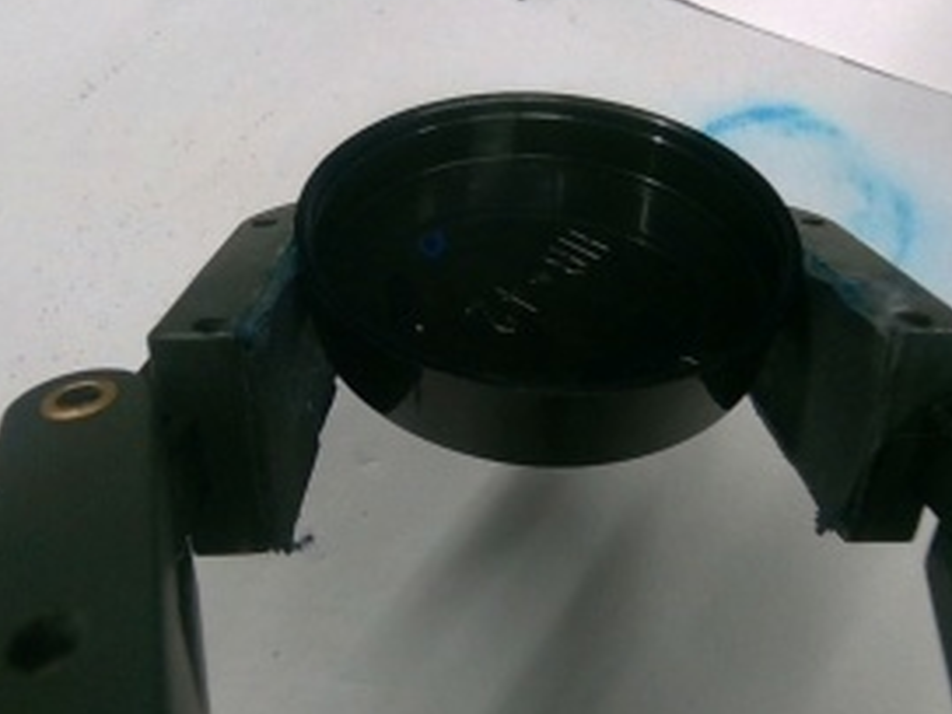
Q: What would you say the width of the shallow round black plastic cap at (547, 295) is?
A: 57 millimeters.
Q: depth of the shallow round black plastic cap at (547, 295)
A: 101 millimeters.
